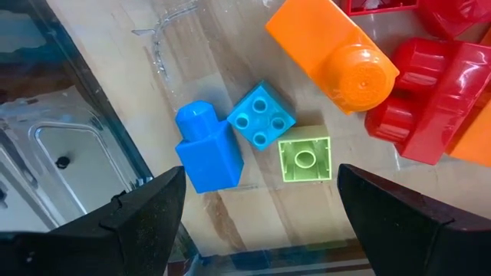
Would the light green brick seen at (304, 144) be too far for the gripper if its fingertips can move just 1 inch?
yes

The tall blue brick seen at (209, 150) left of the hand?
yes

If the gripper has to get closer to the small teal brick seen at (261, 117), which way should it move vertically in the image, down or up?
up

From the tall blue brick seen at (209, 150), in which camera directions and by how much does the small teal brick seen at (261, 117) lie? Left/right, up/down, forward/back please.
right: 1.3 inches, up: 0.8 inches and back: 0.2 inches

